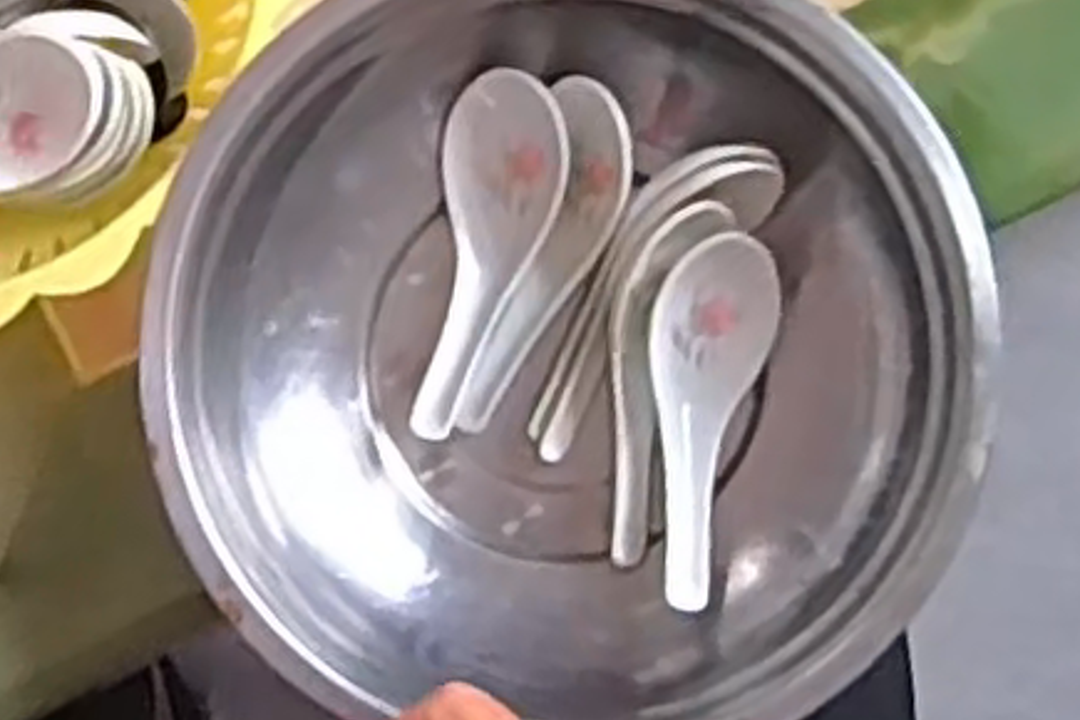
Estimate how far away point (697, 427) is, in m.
0.534
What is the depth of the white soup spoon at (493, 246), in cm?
54.2
